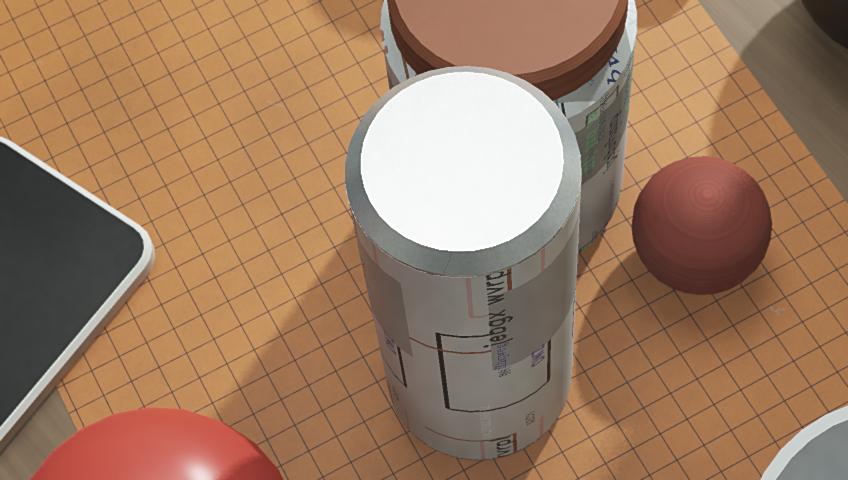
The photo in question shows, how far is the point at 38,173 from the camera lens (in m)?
0.54

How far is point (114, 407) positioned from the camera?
51.7 centimetres

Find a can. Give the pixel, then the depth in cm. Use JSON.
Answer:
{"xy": [469, 255], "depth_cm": 38.5}

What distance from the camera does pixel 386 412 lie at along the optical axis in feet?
1.68

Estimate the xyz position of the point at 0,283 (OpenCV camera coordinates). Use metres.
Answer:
(-0.126, 0.013, 0.528)

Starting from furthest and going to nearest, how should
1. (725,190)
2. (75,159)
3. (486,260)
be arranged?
(75,159)
(725,190)
(486,260)

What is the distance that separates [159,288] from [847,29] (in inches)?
8.57

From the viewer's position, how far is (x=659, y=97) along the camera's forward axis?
0.55 meters

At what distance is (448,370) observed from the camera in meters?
0.44

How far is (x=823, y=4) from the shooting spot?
0.52 metres

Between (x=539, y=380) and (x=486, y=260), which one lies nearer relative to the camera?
(x=486, y=260)

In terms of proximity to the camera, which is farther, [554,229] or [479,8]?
[479,8]

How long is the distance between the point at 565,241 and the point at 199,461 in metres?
0.11

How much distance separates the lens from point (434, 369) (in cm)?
44.1

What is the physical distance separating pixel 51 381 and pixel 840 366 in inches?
8.97

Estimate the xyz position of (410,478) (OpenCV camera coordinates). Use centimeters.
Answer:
(-0.4, 6.7, 50.3)

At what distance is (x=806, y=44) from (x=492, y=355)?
0.612ft

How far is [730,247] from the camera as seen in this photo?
0.49m
